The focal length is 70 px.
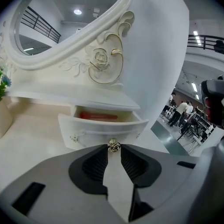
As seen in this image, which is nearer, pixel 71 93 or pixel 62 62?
pixel 71 93

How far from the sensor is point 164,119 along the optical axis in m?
2.862

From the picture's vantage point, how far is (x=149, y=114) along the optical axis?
1.504 ft

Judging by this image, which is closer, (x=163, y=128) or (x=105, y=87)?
(x=105, y=87)

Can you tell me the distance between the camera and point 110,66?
20.4 centimetres

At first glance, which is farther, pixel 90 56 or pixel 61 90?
pixel 90 56

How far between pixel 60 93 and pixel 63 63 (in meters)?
0.128

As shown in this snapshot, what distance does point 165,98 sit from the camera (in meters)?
0.424

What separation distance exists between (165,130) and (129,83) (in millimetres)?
2935

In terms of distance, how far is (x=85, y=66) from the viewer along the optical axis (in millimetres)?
185

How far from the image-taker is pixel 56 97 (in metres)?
0.109

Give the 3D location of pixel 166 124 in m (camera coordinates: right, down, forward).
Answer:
(2.532, 0.611, 2.500)

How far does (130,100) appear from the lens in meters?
0.203

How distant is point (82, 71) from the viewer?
0.627 ft

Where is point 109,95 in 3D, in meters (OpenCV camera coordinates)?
(-0.008, -0.049, 0.188)

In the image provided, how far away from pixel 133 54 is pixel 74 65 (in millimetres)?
240

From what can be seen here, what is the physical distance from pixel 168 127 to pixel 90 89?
358.4cm
